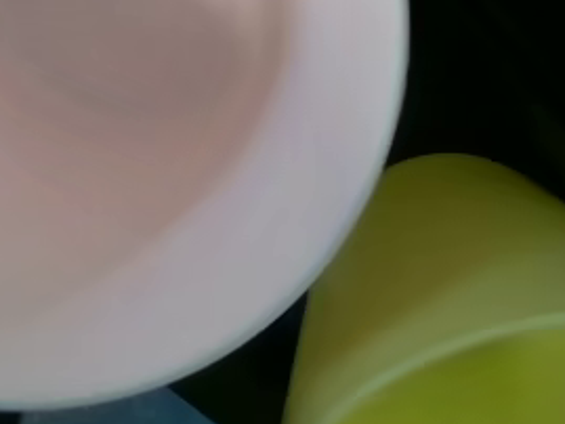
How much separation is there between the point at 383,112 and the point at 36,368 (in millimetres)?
49

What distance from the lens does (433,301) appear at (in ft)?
0.30

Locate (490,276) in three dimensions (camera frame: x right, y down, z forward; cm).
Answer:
(2.8, 0.9, 9.4)

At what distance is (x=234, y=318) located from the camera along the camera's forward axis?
0.260 feet

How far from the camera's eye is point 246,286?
0.08 metres

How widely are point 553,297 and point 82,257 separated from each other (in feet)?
0.20

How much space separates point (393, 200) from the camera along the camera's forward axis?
135 millimetres

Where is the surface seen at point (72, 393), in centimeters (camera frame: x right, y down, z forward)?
(-2.4, 2.1, 7.9)

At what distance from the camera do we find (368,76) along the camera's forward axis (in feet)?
0.23

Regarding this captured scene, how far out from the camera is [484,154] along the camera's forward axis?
6.38 inches

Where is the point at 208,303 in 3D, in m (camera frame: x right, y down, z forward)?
(-0.009, 0.011, 0.082)

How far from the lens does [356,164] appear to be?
7.3cm

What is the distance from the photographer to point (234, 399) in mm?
191

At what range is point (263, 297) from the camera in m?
0.08
